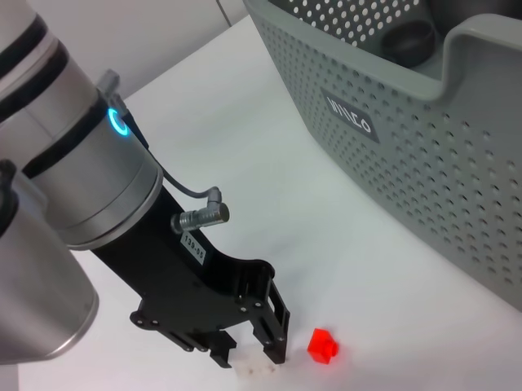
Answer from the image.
**Question:** Which way does the small red block at (322, 344) have to go in the picture to reach the storage bin at (423, 138)? Up or down?
**Answer:** Up.

**Question:** Reply with right or left: which side of the small red block at (322, 344) is the storage bin at (423, 138) on in the image?
**Answer:** Right.

**Question:** Relative position in the image: is the small white block at (254, 371) right or left of the storage bin at (423, 138)?
**Answer:** Left.

**Question:** Does the small red block at (322, 344) have a width larger than 3 cm? (Y/N)
**Answer:** N.

